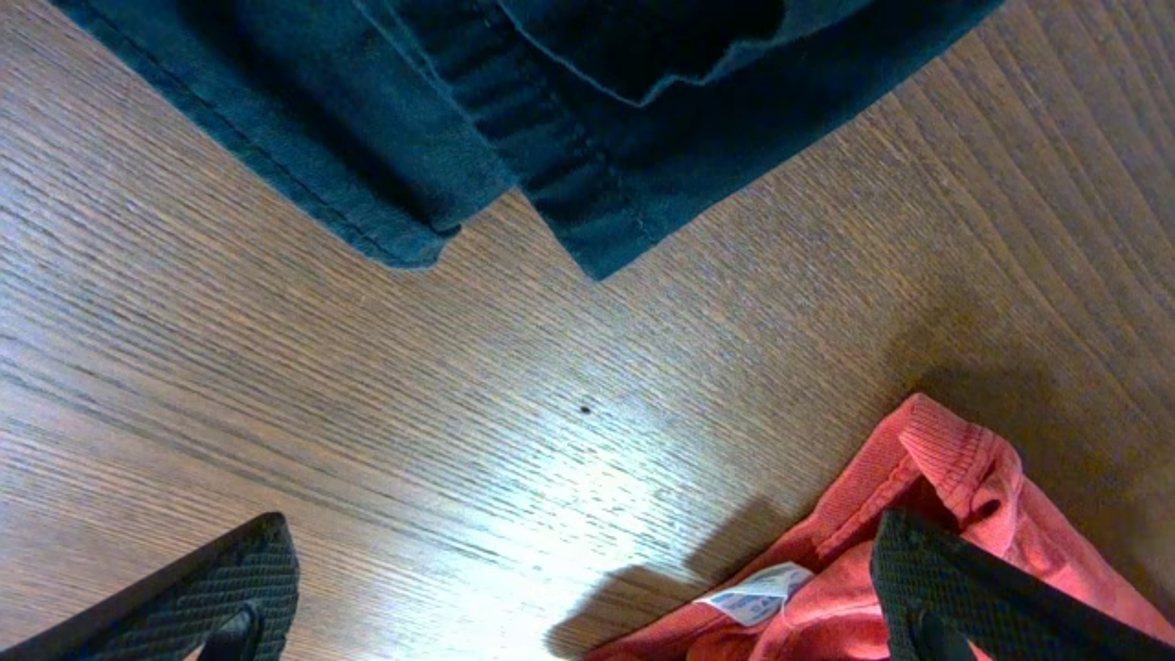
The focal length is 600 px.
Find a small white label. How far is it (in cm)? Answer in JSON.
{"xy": [753, 599], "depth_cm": 20.3}
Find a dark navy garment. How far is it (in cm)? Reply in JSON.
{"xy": [401, 107], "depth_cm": 9.0}
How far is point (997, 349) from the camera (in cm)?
17.3
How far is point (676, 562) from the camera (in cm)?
20.1
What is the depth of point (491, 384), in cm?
15.4
